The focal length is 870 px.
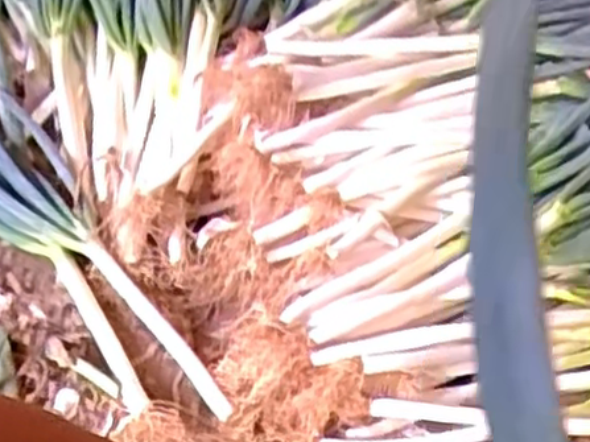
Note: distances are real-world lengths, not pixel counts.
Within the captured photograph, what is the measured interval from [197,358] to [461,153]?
453 mm

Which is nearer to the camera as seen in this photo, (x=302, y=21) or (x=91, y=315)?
(x=91, y=315)

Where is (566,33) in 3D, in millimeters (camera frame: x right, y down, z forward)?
(413, -285, 1323)

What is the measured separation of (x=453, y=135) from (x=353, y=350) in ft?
1.245

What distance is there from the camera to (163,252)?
119.5cm

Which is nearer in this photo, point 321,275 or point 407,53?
point 321,275

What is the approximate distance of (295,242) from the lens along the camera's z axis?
116.0 cm

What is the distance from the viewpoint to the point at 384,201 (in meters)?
1.215

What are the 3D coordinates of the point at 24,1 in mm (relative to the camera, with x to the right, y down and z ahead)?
(-437, -356, 1623)

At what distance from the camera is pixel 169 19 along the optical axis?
1.437m

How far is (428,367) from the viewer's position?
98.4 centimetres

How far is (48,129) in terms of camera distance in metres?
1.422

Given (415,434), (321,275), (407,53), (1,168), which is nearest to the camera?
(415,434)

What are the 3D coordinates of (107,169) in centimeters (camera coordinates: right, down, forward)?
(-25.2, -6.6, 129.5)

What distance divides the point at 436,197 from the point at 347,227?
0.145 m

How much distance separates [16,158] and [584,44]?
858 mm

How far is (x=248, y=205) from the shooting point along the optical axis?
3.938 feet

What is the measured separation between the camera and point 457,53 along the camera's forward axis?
124.4 cm

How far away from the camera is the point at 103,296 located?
1.165 m

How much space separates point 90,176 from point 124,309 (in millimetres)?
255

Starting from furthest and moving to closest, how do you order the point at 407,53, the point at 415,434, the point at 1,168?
the point at 1,168 → the point at 407,53 → the point at 415,434

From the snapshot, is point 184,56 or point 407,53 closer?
point 407,53

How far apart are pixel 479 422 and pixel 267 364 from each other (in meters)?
0.250
